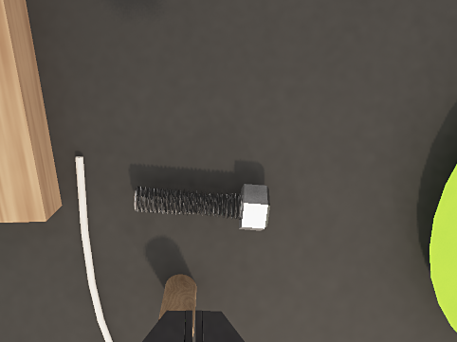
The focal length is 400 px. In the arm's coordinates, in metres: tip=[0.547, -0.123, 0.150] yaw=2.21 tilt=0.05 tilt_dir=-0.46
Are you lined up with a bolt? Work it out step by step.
Bolt: pixel (234, 207)
Spot straight below the gripper: (202, 205)
Gap right in the picture ≈ 0.019 m
Gap up in the picture ≈ -0.001 m
Picture right, in the arm's axes = (cos(yaw), sin(yaw)) = (cos(2.21), sin(2.21)) = (-0.597, 0.803)
Picture up, in the arm's axes = (-sin(yaw), cos(yaw)) = (-0.803, -0.597)
Move = gap right * picture right + gap up * picture up = 0.019 * (-0.597, 0.803) + (-0.001) * (-0.803, -0.597) = (-0.011, 0.016) m
New position = tip + move = (0.547, -0.123) + (-0.011, 0.016) = (0.536, -0.107) m
Length of the move = sqrt((-0.011)^2 + 0.016^2) = 0.019 m
Lined up (within 0.02 m)? 0.019 < 0.02, so yes
